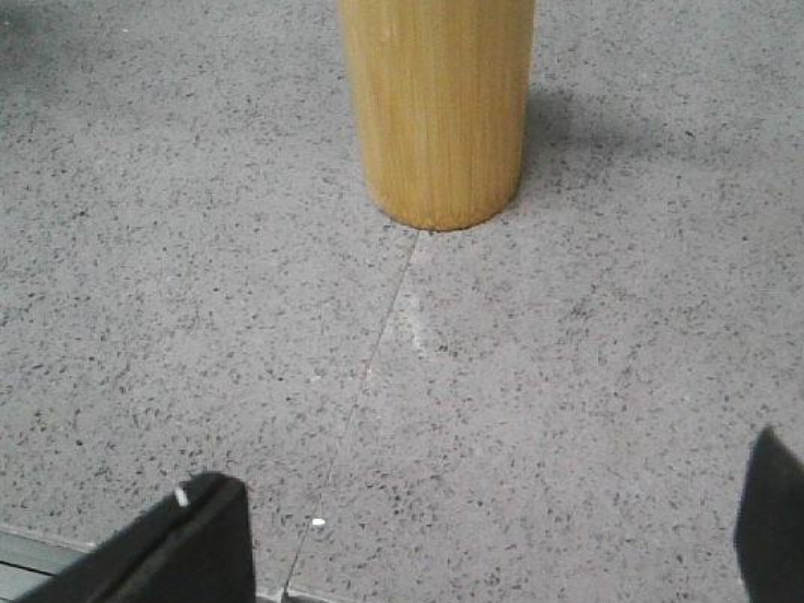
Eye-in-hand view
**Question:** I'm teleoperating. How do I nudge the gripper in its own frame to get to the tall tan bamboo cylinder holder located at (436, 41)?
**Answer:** 19 mm to the left, 70 mm up, 194 mm forward

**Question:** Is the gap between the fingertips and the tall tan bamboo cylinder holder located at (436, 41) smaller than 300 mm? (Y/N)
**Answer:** Y

